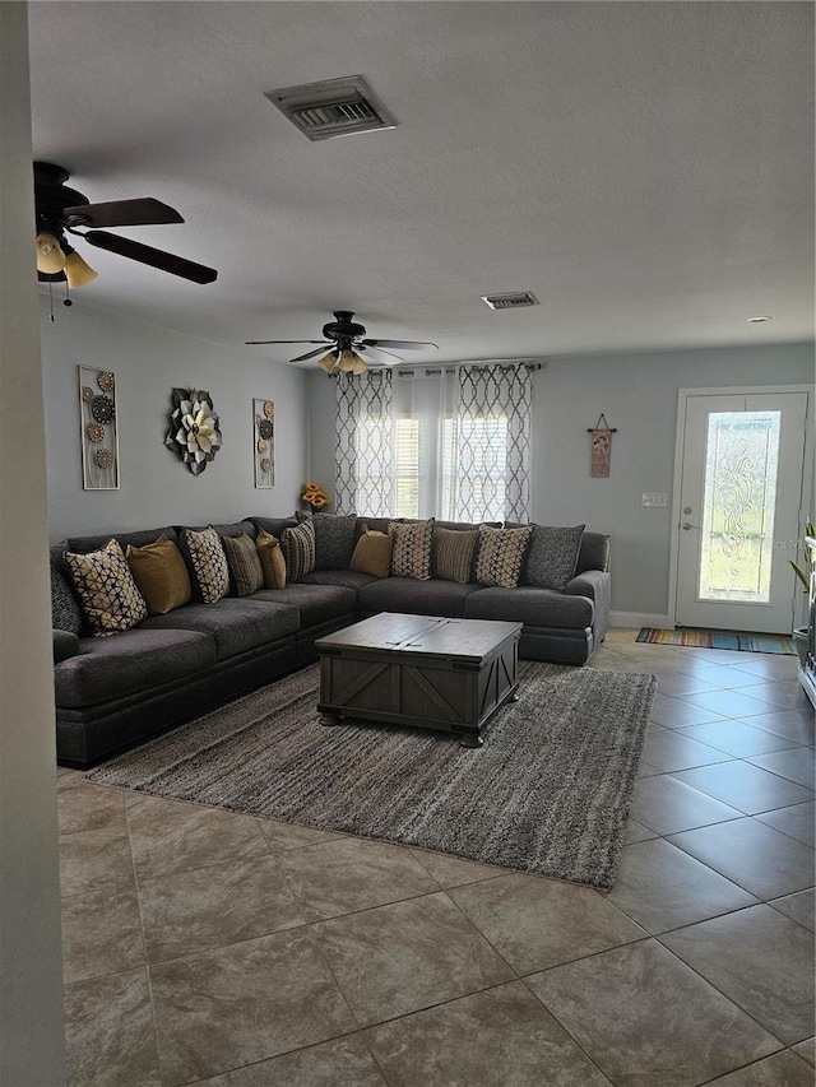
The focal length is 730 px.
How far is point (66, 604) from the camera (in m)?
3.85
